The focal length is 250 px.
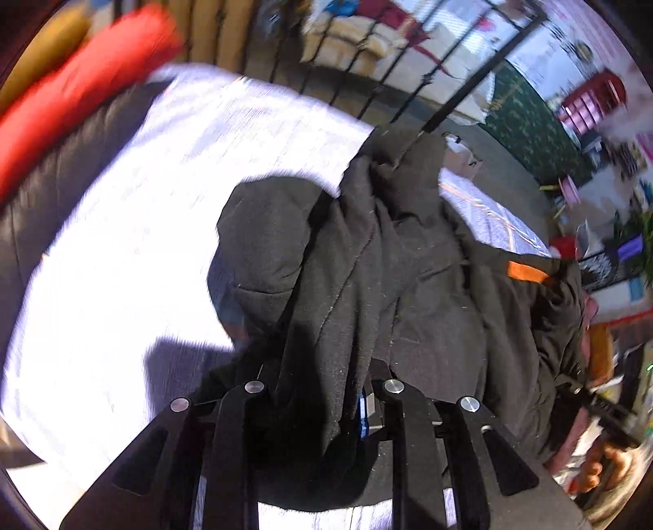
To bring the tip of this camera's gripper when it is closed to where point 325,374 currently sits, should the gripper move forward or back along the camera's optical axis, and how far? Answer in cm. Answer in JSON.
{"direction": "back", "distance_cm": 3.9}

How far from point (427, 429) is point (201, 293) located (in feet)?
0.675

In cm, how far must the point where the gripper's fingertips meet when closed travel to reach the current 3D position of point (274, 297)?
3.5

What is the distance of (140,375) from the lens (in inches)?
6.29

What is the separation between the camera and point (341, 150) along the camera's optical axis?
31.7cm

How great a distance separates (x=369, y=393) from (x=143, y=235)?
0.243 m

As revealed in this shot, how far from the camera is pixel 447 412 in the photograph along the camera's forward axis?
0.073 metres

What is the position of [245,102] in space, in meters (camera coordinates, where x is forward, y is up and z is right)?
(0.289, 0.247, -0.117)

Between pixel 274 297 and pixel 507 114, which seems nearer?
pixel 274 297

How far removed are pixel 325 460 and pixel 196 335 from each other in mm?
162

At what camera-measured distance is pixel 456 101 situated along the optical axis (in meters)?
0.570

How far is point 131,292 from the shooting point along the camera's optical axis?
0.179 meters

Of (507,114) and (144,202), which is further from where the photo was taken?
(507,114)

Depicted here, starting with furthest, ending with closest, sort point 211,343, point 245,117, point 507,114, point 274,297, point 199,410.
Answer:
1. point 507,114
2. point 245,117
3. point 211,343
4. point 274,297
5. point 199,410

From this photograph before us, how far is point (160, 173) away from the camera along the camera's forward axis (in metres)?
0.223

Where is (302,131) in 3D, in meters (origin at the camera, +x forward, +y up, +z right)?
(0.307, 0.196, -0.033)

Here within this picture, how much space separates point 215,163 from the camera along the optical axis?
0.249m

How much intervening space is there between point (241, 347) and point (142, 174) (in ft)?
0.741

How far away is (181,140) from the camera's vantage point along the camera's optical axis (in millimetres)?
242

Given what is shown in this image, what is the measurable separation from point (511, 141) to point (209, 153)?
8.981 feet

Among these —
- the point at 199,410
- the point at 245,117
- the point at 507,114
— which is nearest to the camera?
the point at 199,410

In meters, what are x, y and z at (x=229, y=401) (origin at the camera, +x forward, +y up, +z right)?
(0.071, -0.043, -0.032)

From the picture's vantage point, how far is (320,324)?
0.107 meters

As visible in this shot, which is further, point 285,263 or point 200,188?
point 200,188

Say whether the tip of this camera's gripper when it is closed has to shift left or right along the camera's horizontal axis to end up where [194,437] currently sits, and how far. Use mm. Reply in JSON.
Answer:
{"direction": "left", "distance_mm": 40}

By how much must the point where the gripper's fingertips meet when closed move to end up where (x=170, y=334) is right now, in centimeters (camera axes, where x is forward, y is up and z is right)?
(5.2, -1.8, -13.5)

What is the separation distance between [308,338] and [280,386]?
0.080 feet
